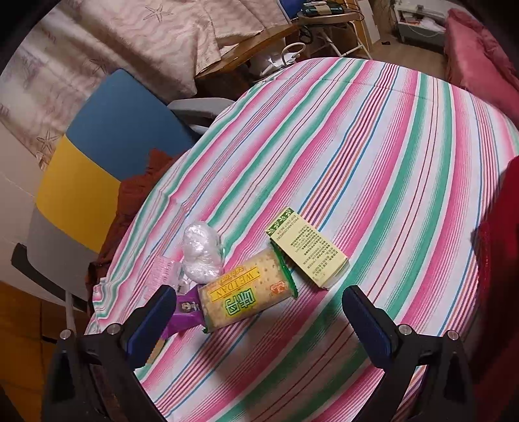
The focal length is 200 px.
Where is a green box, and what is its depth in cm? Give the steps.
Pixel: (307, 252)
Endpoints: (294, 262), (321, 234)
Span in the image = √((321 − 294)² + (262 − 234)²) = 39 px
Physical span ≈ 3.1 cm
Distance = focal length × physical span / span in the image = 200 × 3.1 / 39 = 15.9 cm
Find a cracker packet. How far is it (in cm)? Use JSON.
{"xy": [247, 292], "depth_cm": 17.8}
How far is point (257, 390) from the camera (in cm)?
14.6
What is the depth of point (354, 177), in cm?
19.2
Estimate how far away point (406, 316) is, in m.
0.117
